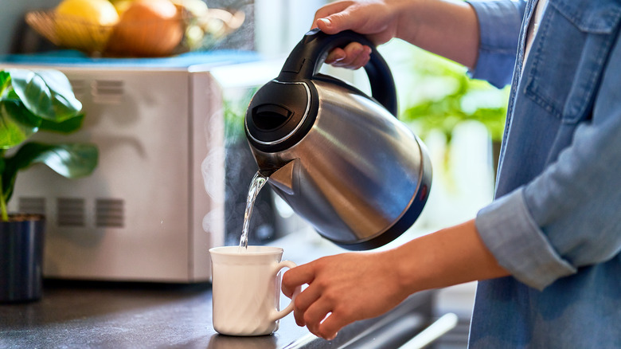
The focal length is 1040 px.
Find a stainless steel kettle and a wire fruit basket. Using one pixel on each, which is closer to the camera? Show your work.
Stainless steel kettle: at (339, 147), depth ≈ 109.6 cm
Wire fruit basket: at (137, 33), depth ≈ 151.0 cm
Comparison: 109.6 < 151.0
Closer: stainless steel kettle
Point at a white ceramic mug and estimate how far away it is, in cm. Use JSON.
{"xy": [247, 289], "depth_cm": 112.3}
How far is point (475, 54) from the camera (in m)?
1.322
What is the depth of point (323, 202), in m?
1.116
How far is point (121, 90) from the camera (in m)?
1.409
